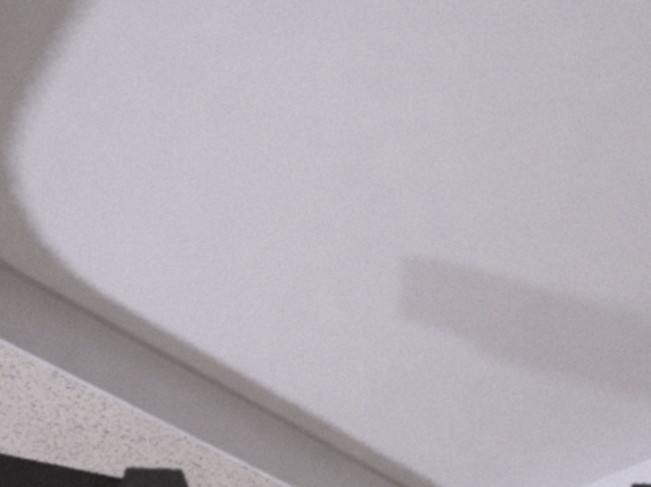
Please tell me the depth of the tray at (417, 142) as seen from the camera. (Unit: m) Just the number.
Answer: 0.154
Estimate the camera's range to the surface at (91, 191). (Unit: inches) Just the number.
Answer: 7.1
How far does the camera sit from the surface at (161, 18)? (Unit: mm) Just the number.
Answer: 145
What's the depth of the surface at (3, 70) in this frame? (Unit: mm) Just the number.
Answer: 160
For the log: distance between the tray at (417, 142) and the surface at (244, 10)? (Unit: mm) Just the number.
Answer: 50
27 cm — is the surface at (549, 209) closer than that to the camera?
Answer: yes
